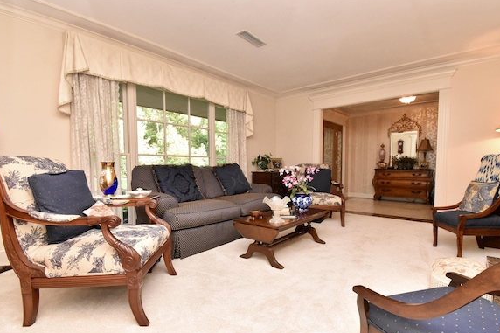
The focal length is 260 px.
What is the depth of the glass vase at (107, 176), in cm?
229.9
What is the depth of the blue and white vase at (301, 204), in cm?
290.6
